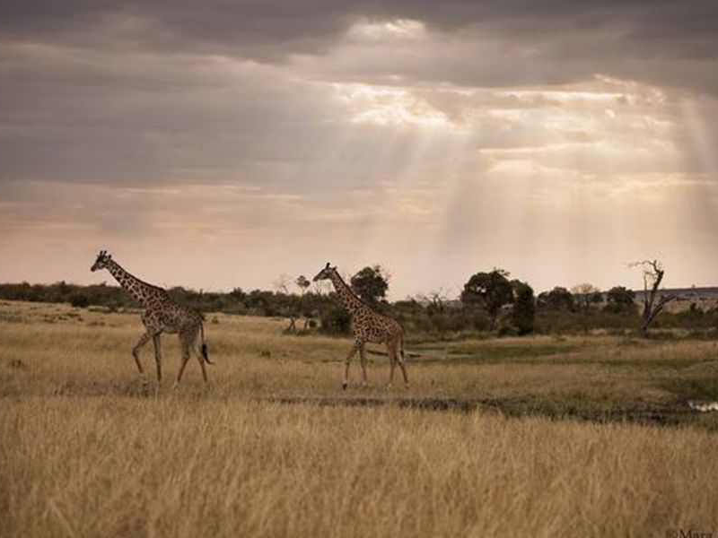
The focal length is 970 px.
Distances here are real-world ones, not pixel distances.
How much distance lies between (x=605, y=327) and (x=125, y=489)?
6457cm

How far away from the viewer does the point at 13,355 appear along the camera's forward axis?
28515 mm

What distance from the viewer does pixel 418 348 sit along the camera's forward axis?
48551mm

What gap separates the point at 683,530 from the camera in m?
9.00

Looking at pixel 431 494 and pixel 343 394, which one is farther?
pixel 343 394

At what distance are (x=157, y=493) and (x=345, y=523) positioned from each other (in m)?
1.77

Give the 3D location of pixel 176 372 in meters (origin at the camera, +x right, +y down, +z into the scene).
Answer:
(-5.25, 2.98, 28.01)

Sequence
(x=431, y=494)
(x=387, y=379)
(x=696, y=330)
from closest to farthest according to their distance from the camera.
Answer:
(x=431, y=494), (x=387, y=379), (x=696, y=330)

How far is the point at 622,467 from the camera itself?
37.1ft

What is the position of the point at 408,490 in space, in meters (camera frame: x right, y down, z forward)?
(0.50, 2.23, 9.74)

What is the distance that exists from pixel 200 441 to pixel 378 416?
4928 millimetres

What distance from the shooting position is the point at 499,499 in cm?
934

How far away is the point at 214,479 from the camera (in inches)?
391

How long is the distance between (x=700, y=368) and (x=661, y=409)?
8308 millimetres

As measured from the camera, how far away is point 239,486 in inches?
387

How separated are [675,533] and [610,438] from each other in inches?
209

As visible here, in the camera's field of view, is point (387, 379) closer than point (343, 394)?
No

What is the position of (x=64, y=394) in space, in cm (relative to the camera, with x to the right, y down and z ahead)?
(-585, 250, 1938)

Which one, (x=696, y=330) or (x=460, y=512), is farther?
(x=696, y=330)

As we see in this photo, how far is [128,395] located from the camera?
20.8 meters

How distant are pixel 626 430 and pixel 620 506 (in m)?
5.68

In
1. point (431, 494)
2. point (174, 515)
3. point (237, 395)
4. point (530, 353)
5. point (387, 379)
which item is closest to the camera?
point (174, 515)

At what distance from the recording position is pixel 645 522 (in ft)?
30.7
